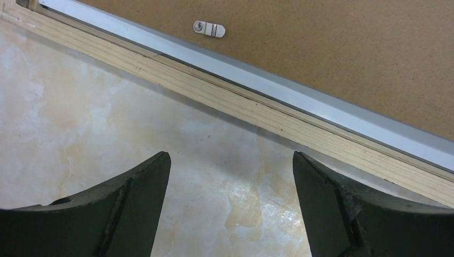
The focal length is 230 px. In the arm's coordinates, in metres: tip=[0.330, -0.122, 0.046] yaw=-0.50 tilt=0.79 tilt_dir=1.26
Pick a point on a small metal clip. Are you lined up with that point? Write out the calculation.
Small metal clip: pixel (213, 29)
Going straight down, the gripper lands at: (238, 150)
Error right in the picture ~ -0.015 m
Error up in the picture ~ 0.085 m
Picture right, in the arm's axes = (cos(yaw), sin(yaw)) = (cos(-0.50), sin(-0.50)) = (0.878, -0.479)
Picture up, in the arm's axes = (-sin(yaw), cos(yaw)) = (0.479, 0.878)
Move = error right * picture right + error up * picture up = -0.015 * (0.878, -0.479) + 0.085 * (0.479, 0.878) = (0.028, 0.082) m
New position = tip + move = (0.330, -0.122) + (0.028, 0.082) = (0.358, -0.040) m
Length of the move = sqrt(0.028**2 + 0.082**2) = 0.087 m
Lined up (within 0.02 m)? 0.087 >= 0.02, so no
